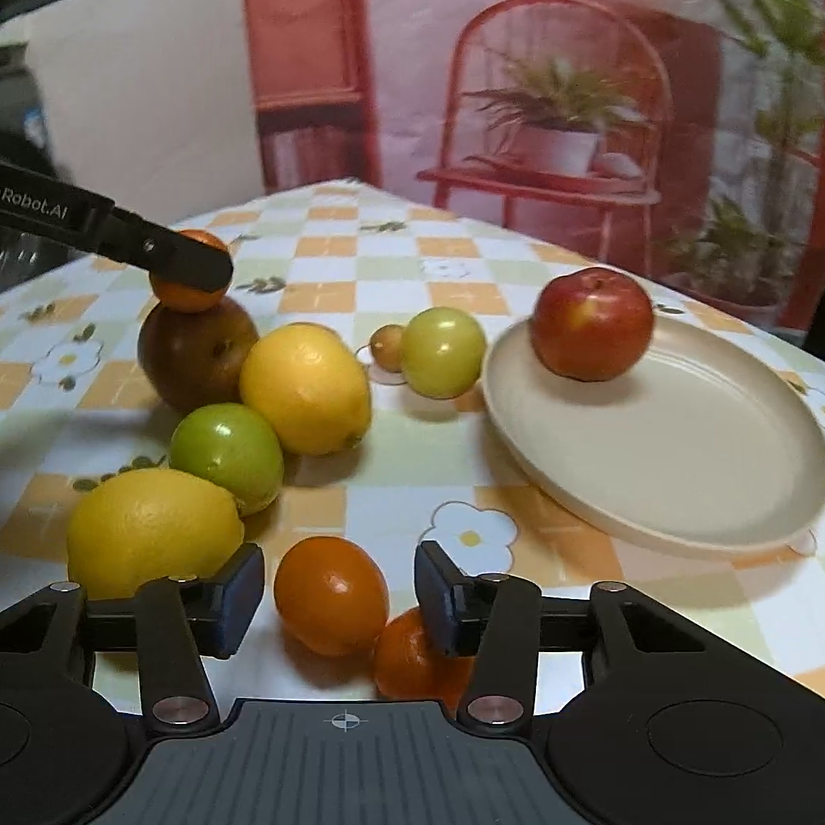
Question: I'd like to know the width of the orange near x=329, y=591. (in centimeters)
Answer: 3.0

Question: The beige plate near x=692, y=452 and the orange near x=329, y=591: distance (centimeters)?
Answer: 20.5

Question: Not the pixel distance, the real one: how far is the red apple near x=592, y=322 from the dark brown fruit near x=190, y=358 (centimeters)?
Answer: 19.6

